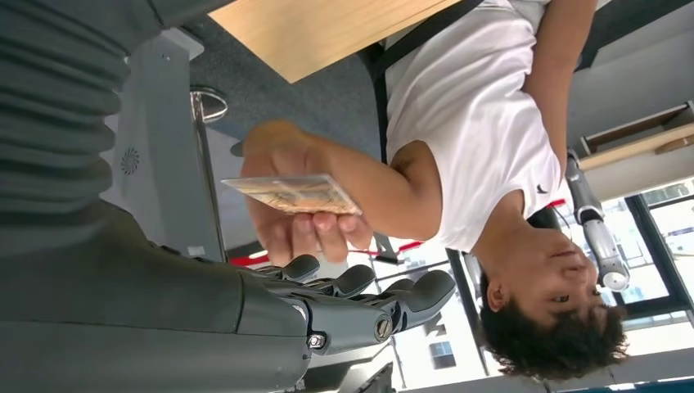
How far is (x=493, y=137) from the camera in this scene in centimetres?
64.5

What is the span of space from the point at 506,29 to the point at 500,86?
0.396 ft

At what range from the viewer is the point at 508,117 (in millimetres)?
656

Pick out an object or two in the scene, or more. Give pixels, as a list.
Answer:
- ID card (293, 194)

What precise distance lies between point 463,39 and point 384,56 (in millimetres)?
161

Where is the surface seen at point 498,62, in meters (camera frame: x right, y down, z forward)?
(0.290, -0.262, 0.664)

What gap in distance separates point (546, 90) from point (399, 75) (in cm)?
30.5

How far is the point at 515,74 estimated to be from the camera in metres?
0.678

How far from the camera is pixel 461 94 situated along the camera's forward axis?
0.648m

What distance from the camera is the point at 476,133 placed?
632 millimetres

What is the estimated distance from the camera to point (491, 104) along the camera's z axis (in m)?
0.644

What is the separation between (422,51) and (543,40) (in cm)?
27.4

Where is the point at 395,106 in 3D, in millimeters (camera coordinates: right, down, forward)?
(101, -191, 719)

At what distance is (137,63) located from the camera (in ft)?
3.950

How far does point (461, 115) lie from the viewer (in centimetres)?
62.7
